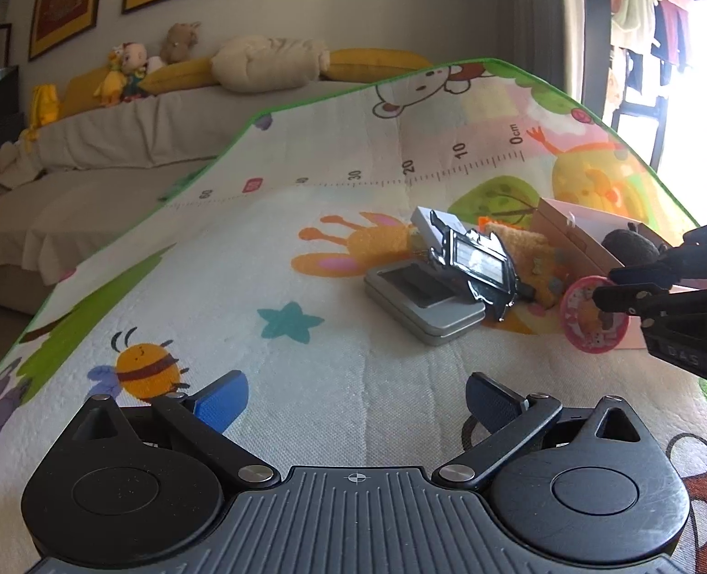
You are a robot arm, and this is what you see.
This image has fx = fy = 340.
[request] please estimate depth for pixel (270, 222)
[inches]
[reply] 15 inches.
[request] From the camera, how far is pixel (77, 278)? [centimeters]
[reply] 42 centimeters.
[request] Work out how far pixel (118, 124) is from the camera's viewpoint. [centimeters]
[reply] 107 centimeters.
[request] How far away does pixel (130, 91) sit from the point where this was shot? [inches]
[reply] 42 inches.
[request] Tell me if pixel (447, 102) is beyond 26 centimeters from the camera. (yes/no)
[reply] Yes.
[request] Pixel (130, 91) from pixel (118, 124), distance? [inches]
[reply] 6 inches.
